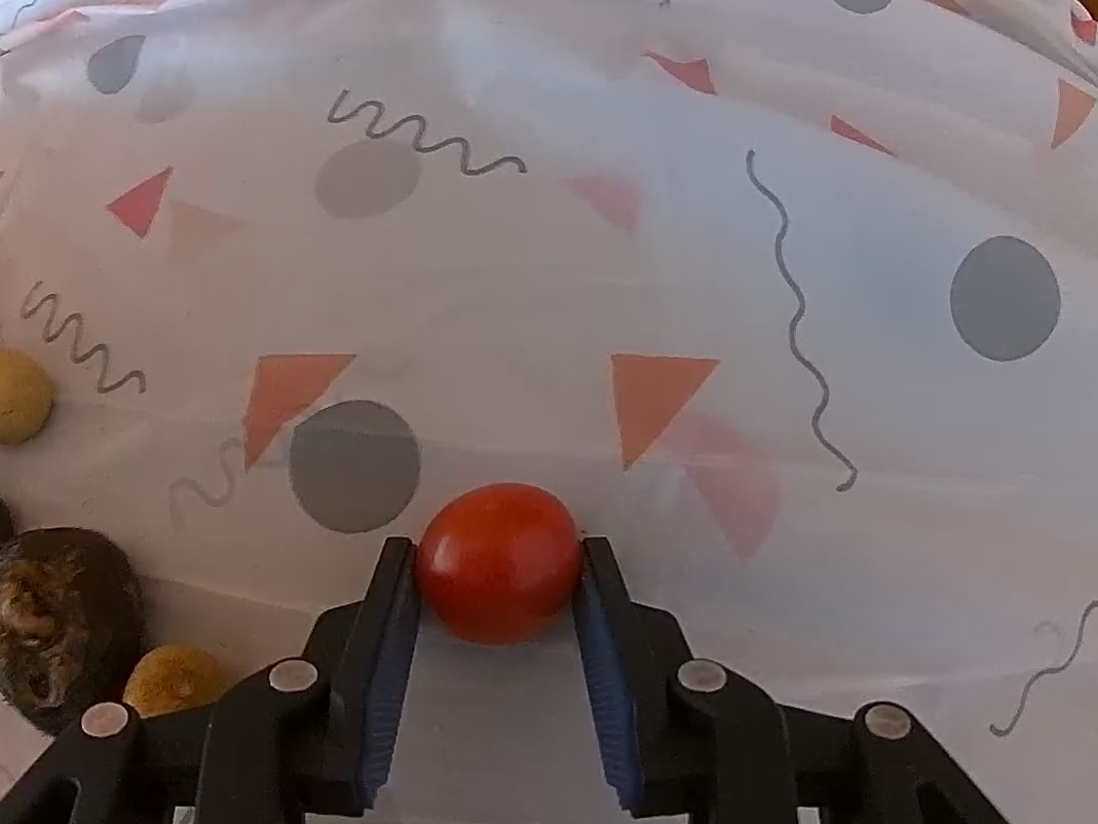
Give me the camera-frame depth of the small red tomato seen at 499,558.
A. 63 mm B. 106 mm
B
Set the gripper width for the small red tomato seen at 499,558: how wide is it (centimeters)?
3.0 cm.
